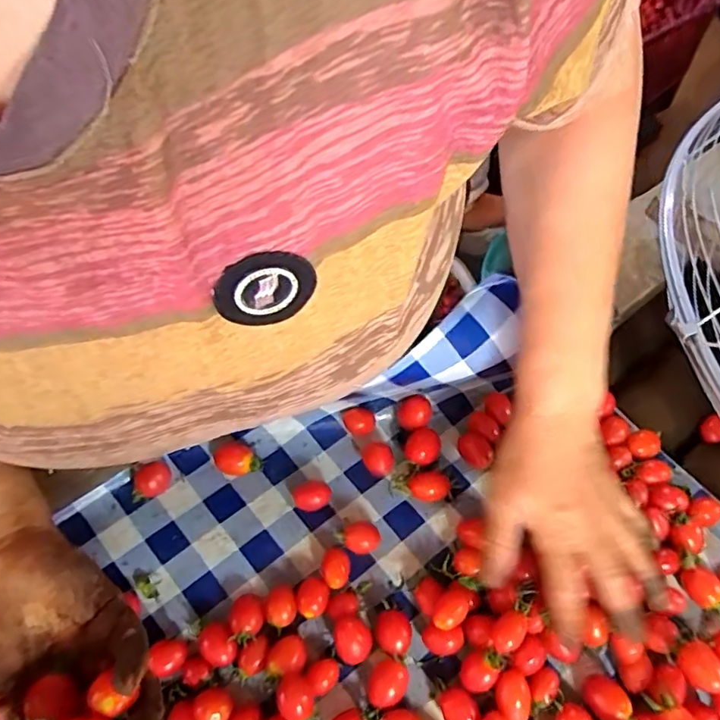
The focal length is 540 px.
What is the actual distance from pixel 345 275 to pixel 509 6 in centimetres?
9.7

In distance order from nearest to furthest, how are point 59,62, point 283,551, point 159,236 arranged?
point 59,62
point 159,236
point 283,551

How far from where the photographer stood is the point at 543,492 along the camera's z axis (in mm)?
333

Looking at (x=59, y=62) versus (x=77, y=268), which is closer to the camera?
(x=59, y=62)

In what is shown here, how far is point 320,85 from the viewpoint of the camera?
0.583ft

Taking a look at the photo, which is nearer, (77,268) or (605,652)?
(77,268)

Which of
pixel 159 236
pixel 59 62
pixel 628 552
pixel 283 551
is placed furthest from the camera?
pixel 283 551

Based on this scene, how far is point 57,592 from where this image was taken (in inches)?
11.29

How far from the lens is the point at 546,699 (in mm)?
321

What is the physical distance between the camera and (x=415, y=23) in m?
0.168

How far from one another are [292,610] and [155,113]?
310mm

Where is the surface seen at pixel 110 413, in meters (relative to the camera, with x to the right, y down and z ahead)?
(-0.103, 0.026, 0.243)

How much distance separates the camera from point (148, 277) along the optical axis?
208 mm

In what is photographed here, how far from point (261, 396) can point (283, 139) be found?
109 millimetres

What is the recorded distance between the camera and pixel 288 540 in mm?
403

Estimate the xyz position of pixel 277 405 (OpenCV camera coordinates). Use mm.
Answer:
(-36, 25, 261)

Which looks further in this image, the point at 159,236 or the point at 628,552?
the point at 628,552

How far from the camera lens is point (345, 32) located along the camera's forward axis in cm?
17.0

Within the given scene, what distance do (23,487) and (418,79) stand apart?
0.292 metres

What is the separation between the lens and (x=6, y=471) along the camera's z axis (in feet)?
1.047

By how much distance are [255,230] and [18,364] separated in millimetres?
104

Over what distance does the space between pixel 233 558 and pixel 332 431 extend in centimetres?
12.6

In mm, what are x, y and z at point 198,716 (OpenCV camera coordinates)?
(-101, 230, 327)
